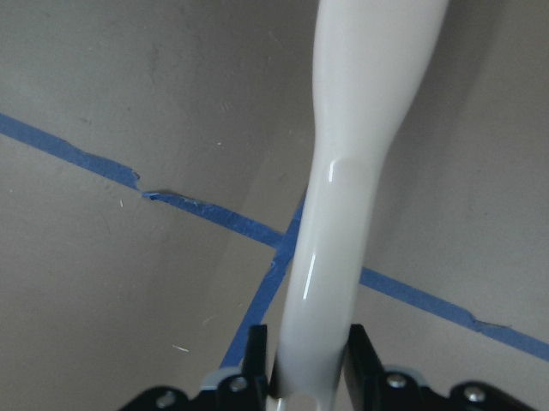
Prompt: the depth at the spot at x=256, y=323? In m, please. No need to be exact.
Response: 0.22 m

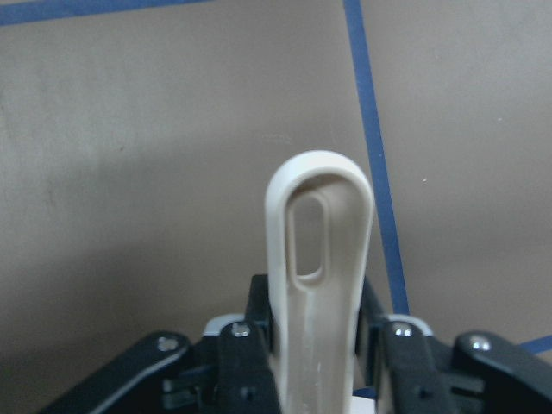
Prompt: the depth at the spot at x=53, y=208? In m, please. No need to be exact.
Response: 0.20 m

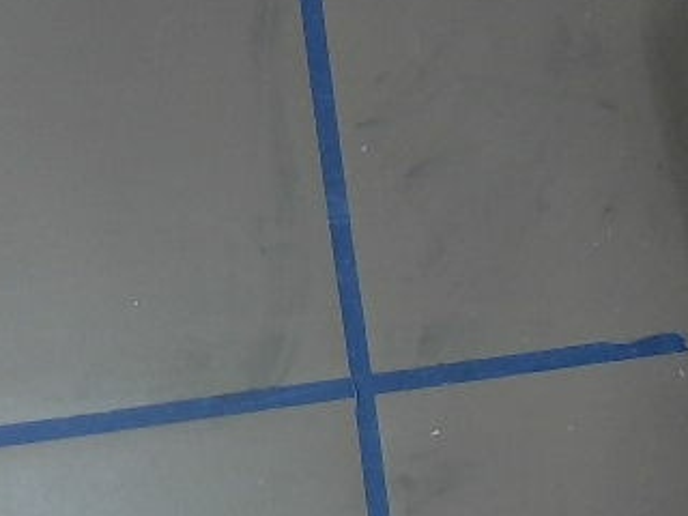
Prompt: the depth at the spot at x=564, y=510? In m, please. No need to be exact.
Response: 0.46 m

